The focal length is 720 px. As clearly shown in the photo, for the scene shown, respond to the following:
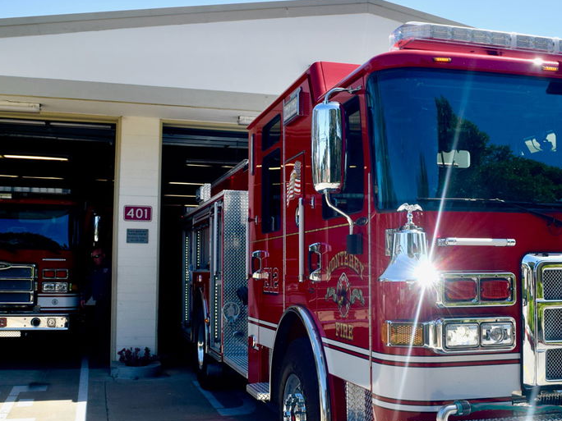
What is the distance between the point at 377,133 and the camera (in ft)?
12.5

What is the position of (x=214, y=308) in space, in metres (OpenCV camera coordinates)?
(-0.74, 1.10, 8.02)

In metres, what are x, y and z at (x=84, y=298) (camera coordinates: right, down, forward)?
(-3.26, 1.47, 12.23)

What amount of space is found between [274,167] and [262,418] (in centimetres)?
293

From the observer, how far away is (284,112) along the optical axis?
5.48 m

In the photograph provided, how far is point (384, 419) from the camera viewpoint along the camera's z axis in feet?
11.8

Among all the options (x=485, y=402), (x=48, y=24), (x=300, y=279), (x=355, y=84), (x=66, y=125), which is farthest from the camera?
(x=66, y=125)

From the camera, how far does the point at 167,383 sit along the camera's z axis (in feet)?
31.5

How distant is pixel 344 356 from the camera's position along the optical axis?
414cm

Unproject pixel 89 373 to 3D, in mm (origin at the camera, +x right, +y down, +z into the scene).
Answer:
(-2765, 2370, 10564)

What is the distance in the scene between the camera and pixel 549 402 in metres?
3.57

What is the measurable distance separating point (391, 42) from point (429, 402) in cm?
214

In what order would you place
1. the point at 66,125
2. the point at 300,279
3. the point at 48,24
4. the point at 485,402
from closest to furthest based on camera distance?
the point at 485,402
the point at 300,279
the point at 48,24
the point at 66,125

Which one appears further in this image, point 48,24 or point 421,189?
point 48,24

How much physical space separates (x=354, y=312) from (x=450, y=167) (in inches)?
38.9

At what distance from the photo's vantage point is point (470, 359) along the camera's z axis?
11.3ft

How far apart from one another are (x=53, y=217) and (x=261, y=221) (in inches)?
269

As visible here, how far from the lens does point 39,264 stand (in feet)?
38.3

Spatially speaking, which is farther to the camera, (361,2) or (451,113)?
(361,2)

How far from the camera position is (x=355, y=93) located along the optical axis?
403 centimetres

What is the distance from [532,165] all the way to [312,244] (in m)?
1.58

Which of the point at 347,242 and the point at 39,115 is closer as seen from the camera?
the point at 347,242

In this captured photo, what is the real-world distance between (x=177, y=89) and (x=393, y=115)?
6.87 metres
